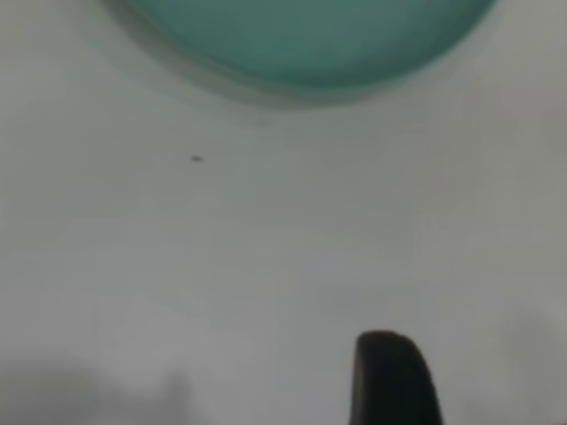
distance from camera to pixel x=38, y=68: 0.402 metres
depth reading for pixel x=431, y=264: 0.433 metres
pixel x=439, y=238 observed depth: 0.435 metres
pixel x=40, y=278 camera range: 0.390 metres
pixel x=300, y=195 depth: 0.422 metres
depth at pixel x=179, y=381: 0.398 metres
